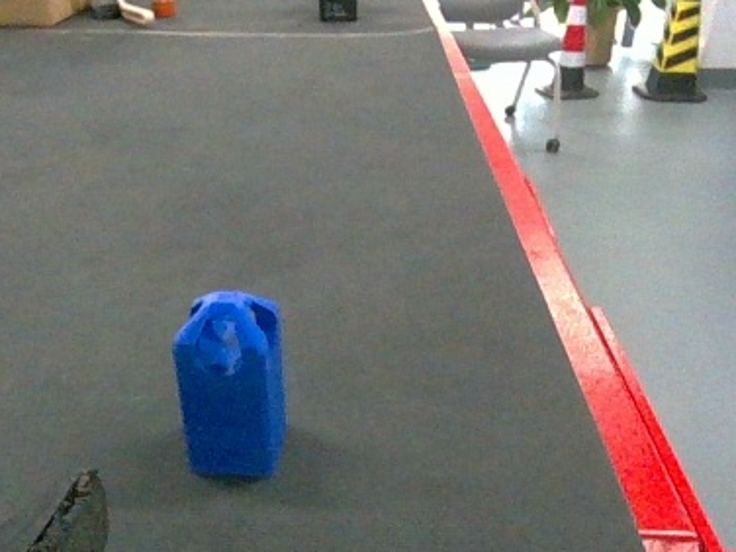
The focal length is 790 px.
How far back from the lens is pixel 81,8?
The camera is 1631 mm from pixel 81,8.

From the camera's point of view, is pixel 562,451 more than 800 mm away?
No.

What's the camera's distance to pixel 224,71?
Its depth is about 1198 mm.

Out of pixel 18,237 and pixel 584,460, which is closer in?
Pixel 584,460 sits closer.

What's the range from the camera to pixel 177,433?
About 439 mm from the camera.

